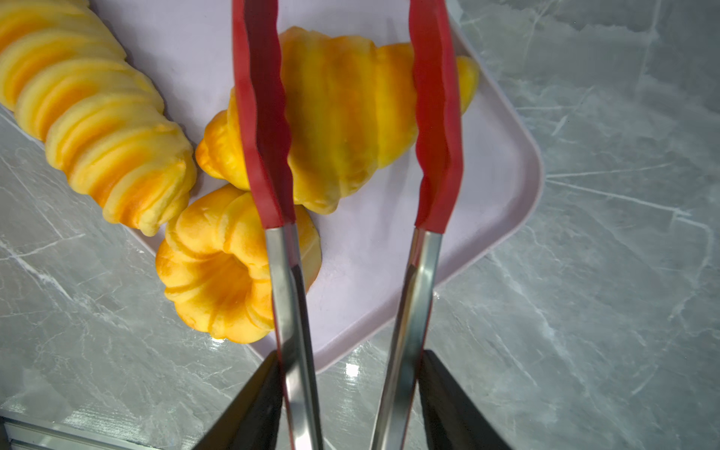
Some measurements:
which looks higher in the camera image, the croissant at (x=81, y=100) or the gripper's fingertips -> In the camera image, the croissant at (x=81, y=100) appears higher than the gripper's fingertips.
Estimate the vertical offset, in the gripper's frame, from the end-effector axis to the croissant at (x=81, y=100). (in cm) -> It's 8.1 centimetres up in the gripper's frame.
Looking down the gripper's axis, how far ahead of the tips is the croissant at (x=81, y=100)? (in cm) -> Estimated 7.0 centimetres.
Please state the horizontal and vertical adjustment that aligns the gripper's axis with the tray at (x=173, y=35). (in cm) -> Move 10.6 centimetres left and 11.2 centimetres up.
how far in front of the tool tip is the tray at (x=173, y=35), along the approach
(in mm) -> The tray at (x=173, y=35) is 113 millimetres ahead.
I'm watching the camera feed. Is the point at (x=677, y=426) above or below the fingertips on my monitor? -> The point at (x=677, y=426) appears below the fingertips in the image.
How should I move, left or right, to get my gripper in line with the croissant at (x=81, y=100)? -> The answer is left.
